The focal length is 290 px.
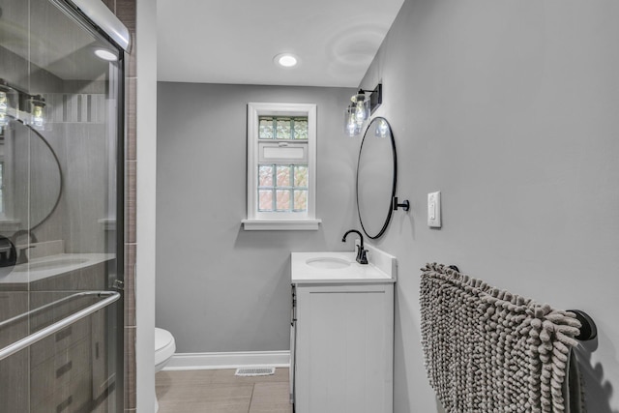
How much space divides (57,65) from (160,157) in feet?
4.96

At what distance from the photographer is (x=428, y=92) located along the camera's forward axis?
1.20 meters

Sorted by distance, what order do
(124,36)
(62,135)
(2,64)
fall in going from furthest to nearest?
(124,36) → (62,135) → (2,64)

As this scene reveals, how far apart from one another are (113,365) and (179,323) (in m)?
1.29

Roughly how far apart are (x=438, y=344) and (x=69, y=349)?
47.1 inches

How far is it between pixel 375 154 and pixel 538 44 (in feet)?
4.08

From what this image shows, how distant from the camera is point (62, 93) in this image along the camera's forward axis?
2.93ft

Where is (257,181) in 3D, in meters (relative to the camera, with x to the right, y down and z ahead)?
(-0.44, -0.21, 2.45)

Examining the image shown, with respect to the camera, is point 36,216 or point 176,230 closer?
point 36,216

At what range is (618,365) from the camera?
52 cm

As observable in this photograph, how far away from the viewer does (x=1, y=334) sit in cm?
71

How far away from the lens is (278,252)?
239 centimetres

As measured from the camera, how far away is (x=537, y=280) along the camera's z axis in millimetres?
681

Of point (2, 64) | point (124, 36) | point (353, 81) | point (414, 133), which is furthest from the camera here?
point (353, 81)

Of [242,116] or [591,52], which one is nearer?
[591,52]

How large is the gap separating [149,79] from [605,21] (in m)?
1.41

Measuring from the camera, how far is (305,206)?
8.18 feet

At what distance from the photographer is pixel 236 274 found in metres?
2.37

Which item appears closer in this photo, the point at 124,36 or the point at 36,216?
the point at 36,216

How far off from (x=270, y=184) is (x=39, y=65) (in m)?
1.73

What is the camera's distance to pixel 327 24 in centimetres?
165

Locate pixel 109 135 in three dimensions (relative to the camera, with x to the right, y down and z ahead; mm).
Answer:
(-766, -271, 1106)

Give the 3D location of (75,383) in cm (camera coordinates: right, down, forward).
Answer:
(-78, 59, 97)
